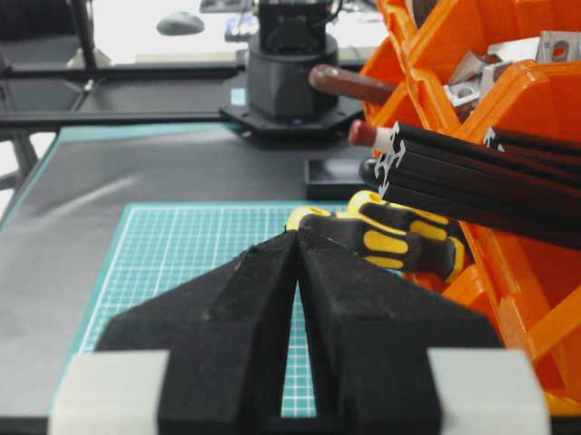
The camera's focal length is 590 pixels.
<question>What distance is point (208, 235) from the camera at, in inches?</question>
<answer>21.0 inches</answer>
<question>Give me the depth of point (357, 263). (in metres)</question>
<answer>0.117 metres</answer>
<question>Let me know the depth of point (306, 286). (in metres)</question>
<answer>0.128 metres</answer>
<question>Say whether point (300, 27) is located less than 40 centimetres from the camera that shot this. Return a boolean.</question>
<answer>False</answer>
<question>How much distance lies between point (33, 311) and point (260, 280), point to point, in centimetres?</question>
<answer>41.8 centimetres</answer>
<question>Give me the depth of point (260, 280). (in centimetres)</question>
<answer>10.8 centimetres</answer>
